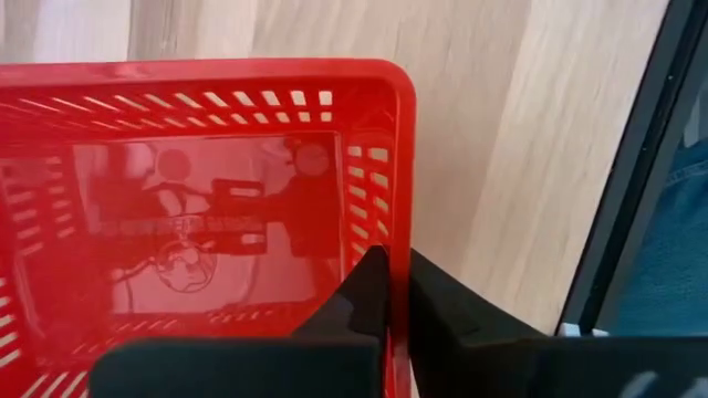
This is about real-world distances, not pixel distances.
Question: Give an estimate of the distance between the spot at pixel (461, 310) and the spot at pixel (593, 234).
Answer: 104 mm.

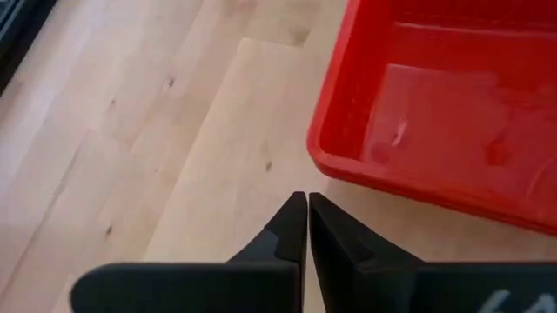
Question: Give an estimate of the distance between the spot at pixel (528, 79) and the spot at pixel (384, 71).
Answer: 69 mm.

